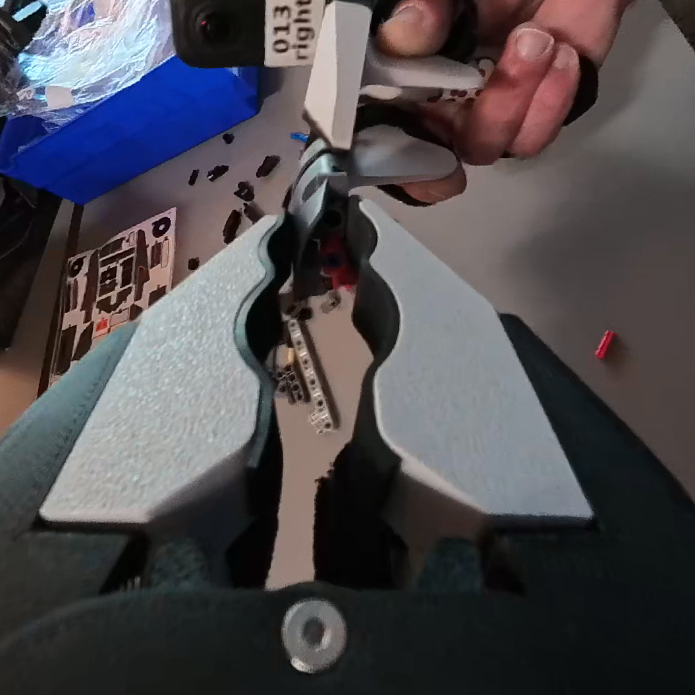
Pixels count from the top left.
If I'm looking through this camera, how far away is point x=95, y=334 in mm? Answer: 509 mm
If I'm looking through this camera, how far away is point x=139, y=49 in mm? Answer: 429 mm
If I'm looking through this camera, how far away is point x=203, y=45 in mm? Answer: 244 mm
